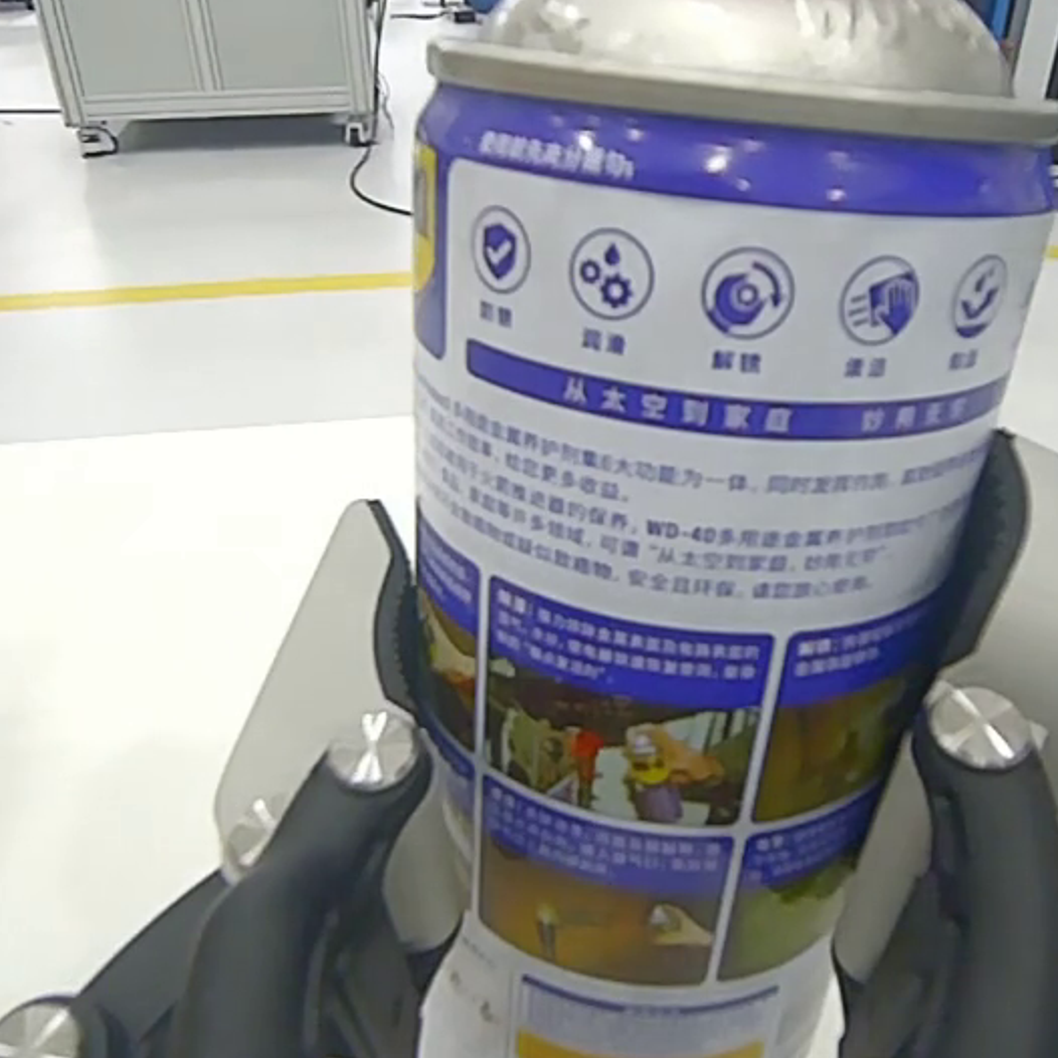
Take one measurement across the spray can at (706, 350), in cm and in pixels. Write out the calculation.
Actual span: about 5.2 cm
Edges: (417, 324), (1004, 378)
Span in pixels = sqrt((1004 - 417)^2 + (378 - 324)^2) = 589 px
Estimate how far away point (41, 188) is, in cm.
263.1
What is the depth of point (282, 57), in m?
2.845
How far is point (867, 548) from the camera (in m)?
0.084
